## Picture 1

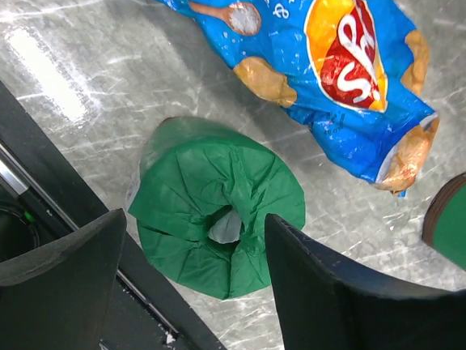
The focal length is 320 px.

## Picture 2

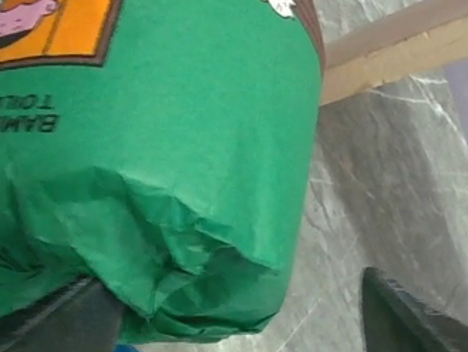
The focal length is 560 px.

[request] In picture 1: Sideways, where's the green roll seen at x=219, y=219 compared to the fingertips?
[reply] Just about 14 mm right.
